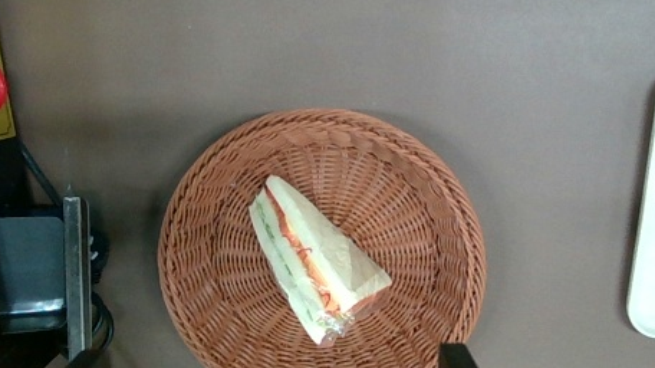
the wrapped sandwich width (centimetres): 7.2
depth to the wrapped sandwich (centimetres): 44.0
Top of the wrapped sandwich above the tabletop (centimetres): 13.0
